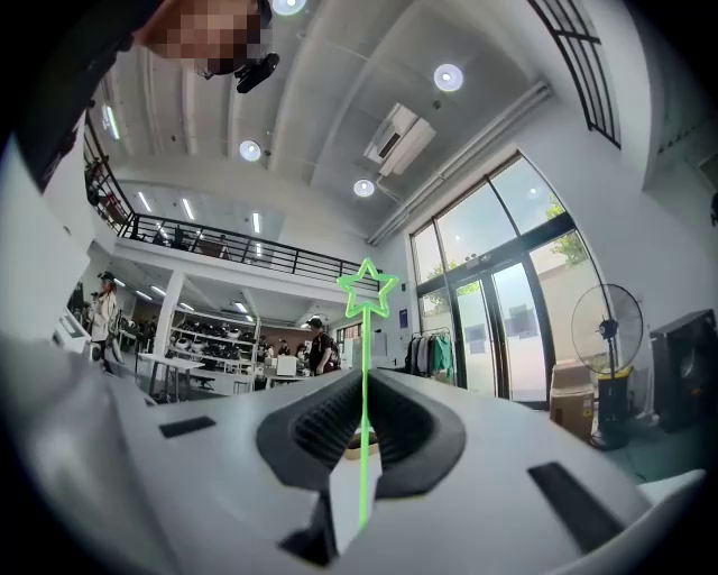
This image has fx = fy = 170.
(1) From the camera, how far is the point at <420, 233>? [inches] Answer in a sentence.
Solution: The distance from the camera to the point at <420, 233> is 196.3 inches.
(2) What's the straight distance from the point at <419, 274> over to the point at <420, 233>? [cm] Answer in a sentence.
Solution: The Euclidean distance from the point at <419, 274> to the point at <420, 233> measures 135.8 centimetres.
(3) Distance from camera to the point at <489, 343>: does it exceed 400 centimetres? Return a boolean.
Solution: false
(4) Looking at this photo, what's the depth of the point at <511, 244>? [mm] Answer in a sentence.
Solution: The distance from the camera to the point at <511, 244> is 2492 millimetres.
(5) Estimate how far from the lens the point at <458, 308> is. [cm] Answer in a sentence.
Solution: Measured from the camera, the point at <458, 308> is 338.1 centimetres away.
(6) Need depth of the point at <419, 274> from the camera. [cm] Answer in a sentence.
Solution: The range from the camera to the point at <419, 274> is 469.8 centimetres.
